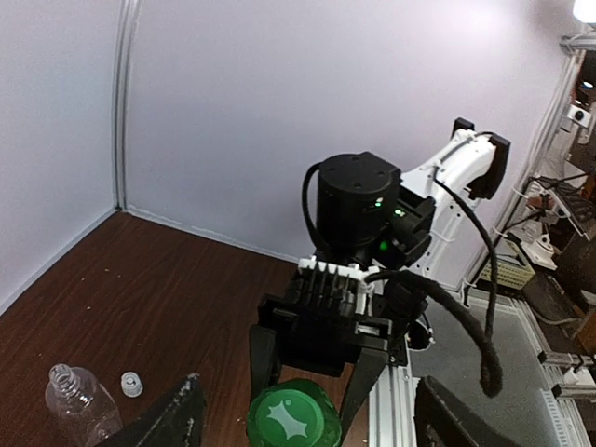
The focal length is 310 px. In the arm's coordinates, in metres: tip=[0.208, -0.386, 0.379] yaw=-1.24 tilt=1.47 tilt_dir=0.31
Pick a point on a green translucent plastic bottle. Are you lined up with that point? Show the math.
Green translucent plastic bottle: at (292, 413)
Spot straight below the gripper: (287, 443)
Gap right in the image ≈ 0.000 m
Gap up in the image ≈ 0.014 m
Image right, in the arm's axes = (cos(yaw), sin(yaw)) = (cos(-1.24), sin(-1.24)) = (0.325, -0.946)
Image up, in the arm's axes = (-sin(yaw), cos(yaw)) = (0.946, 0.325)
Move = gap right · image right + gap up · image up = 0.000 · (0.325, -0.946) + 0.014 · (0.946, 0.325) = (0.013, 0.005) m
New position = tip + move = (0.208, -0.386) + (0.013, 0.005) = (0.221, -0.381) m
Length of the move = √(0.013² + 0.005²) = 0.014 m
Lined up (within 0.02 m)? 0.014 < 0.02, so yes
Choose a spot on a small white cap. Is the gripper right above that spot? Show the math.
Small white cap: at (131, 384)
Spot straight below the gripper: (287, 443)
Gap right in the image ≈ -0.198 m
Gap up in the image ≈ 0.157 m
Image right, in the arm's axes = (cos(yaw), sin(yaw)) = (cos(-1.24), sin(-1.24)) = (0.325, -0.946)
Image up, in the arm's axes = (-sin(yaw), cos(yaw)) = (0.946, 0.325)
Move = gap right · image right + gap up · image up = -0.198 · (0.325, -0.946) + 0.157 · (0.946, 0.325) = (0.084, 0.238) m
New position = tip + move = (0.208, -0.386) + (0.084, 0.238) = (0.292, -0.148) m
Length of the move = √(0.084² + 0.238²) = 0.252 m
Lined up (within 0.02 m)? 0.252 ≥ 0.02, so no
